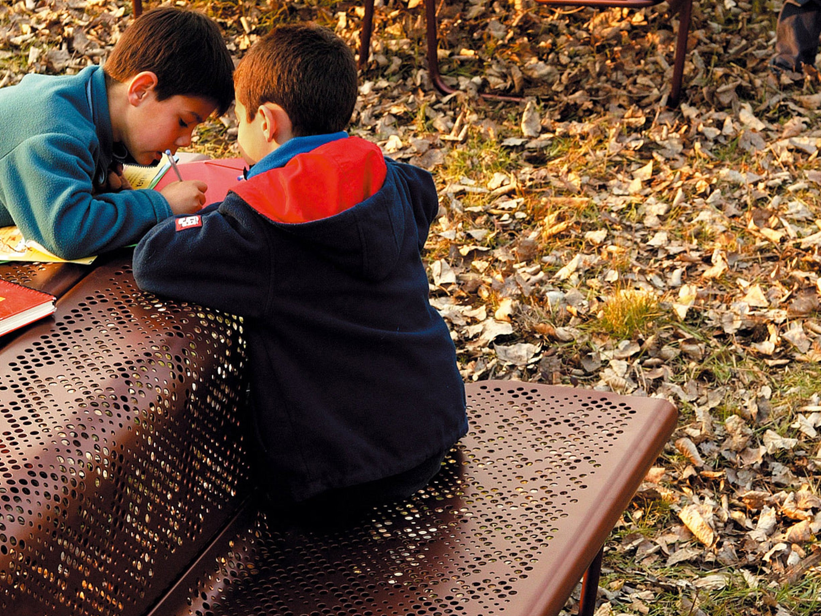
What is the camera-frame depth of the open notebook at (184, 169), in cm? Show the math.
Opposite edges: (123, 168), (245, 178)
Real size across the line of sight ~ 31.7 cm
Size in the image = sqrt((245 - 123)**2 + (178 - 168)**2) = 122 px
Focal length ~ 1370 px
Distance from the camera = focal length * real size / size in the image = 1370 * 31.7 / 122 = 356.0 cm
